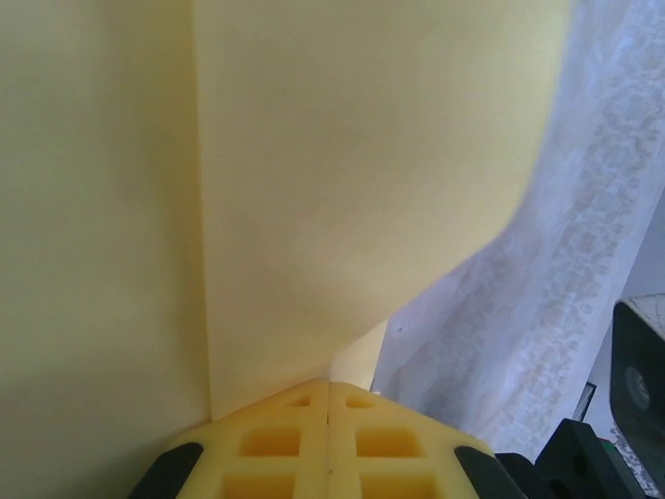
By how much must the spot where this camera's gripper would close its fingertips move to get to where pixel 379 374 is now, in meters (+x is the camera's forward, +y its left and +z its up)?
(0.018, -0.014, 0.001)

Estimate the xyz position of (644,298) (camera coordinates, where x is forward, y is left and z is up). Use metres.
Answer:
(0.093, -0.074, -0.011)

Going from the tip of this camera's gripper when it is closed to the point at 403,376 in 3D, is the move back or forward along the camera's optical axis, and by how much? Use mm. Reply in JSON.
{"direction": "forward", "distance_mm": 29}

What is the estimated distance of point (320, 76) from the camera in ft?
0.22

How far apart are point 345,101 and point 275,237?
27 mm

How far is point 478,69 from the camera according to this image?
3.80 inches

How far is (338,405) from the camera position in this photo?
0.08 meters

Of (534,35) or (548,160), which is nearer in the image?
(534,35)

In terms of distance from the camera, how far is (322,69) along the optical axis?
66 millimetres

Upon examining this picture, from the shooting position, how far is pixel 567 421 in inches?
4.90

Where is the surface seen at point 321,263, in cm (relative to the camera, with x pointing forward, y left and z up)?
(8.1, 0.1, -0.2)

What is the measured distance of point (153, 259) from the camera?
0.181 ft

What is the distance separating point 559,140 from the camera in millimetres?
151

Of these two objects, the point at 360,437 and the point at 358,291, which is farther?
the point at 358,291

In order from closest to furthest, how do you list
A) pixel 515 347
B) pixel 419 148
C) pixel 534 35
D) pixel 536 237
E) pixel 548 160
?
pixel 419 148 < pixel 534 35 < pixel 548 160 < pixel 536 237 < pixel 515 347

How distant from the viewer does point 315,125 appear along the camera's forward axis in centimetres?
6.9

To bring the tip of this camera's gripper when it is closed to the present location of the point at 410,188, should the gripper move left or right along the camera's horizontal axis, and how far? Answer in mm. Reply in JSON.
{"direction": "right", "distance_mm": 19}

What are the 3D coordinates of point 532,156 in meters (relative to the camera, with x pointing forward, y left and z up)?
(0.137, -0.070, 0.032)

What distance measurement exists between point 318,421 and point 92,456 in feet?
0.11

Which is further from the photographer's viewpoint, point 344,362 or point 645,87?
point 645,87

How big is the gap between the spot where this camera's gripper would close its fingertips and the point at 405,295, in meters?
0.03

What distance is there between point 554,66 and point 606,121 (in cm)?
8.4

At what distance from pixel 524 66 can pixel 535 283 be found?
11.1cm

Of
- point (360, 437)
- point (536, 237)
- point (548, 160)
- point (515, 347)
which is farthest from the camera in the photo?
point (515, 347)

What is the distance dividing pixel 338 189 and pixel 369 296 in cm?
2.9

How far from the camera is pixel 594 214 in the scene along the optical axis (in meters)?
0.23

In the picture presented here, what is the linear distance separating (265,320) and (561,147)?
0.14m
